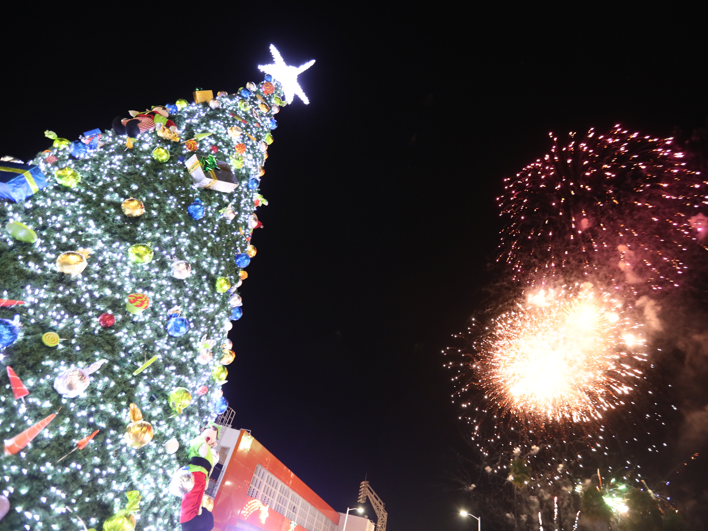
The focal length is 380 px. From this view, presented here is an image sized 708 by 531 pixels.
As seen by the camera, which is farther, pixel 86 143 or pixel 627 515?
pixel 627 515

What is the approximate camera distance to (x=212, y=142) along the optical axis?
21.9ft

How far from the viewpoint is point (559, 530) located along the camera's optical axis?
32.5m

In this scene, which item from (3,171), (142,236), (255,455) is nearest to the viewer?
(3,171)

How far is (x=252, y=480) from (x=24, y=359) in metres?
20.0

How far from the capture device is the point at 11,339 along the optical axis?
3877 mm

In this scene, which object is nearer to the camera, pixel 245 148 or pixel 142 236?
pixel 142 236

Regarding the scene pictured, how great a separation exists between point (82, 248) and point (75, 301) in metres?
0.65

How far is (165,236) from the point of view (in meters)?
5.45

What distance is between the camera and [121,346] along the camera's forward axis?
473cm

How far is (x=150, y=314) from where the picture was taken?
508 cm

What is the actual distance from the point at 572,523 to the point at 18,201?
4188 centimetres

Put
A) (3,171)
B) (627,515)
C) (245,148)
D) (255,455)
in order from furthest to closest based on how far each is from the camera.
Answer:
(627,515)
(255,455)
(245,148)
(3,171)

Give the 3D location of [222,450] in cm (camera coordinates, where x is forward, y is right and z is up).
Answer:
(1897, -645, -905)

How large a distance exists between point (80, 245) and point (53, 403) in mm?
1805

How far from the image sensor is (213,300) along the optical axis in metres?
5.90

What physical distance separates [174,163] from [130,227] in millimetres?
1324

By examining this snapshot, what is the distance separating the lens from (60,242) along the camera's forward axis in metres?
4.59

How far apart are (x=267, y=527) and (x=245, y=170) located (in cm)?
2237

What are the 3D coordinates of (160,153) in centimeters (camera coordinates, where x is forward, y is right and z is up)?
(573, -283, 164)

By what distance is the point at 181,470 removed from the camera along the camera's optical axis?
4.95 m

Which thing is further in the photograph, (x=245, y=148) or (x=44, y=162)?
(x=245, y=148)

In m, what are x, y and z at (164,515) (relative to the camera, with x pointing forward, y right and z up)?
(4.74, -2.31, -3.05)
